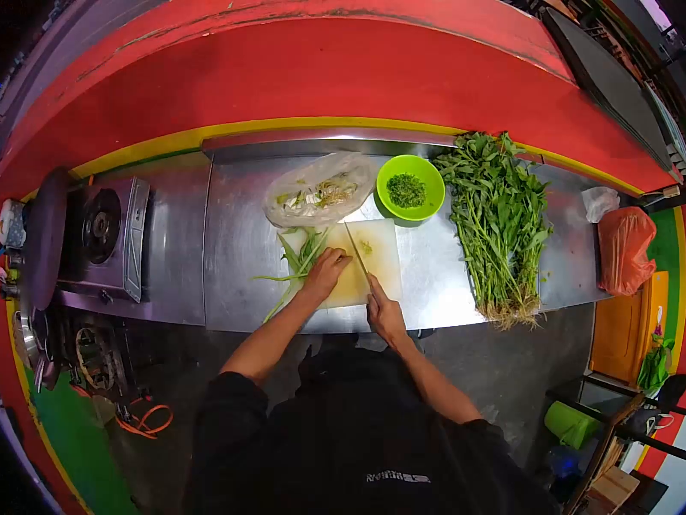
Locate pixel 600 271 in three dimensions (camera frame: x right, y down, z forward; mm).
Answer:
(1067, 60, 697)

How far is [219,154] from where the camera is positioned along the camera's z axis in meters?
0.67

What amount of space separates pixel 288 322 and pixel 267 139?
46.1 centimetres

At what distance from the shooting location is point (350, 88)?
0.53 metres

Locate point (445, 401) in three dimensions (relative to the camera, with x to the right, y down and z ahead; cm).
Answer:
(17.9, 26.2, 39.9)

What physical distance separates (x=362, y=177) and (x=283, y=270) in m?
0.30

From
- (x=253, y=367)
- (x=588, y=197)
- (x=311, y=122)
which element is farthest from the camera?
(x=588, y=197)

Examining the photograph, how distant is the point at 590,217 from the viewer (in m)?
0.66

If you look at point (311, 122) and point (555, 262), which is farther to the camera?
point (555, 262)

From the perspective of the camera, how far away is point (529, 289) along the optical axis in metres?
0.59

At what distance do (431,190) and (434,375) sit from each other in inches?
17.64

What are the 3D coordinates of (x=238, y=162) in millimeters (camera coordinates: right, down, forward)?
(-305, -272, 681)

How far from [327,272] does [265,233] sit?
216 mm

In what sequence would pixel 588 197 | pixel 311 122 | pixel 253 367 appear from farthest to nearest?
pixel 588 197, pixel 311 122, pixel 253 367

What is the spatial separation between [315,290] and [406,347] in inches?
8.73

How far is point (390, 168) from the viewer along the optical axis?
2.148 ft

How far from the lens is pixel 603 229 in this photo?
635 millimetres

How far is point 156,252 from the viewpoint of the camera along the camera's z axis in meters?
0.64

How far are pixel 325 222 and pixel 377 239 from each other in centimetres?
13.5

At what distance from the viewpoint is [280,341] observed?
448 mm

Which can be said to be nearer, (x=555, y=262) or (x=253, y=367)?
(x=253, y=367)

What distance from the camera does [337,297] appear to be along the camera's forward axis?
25.26 inches
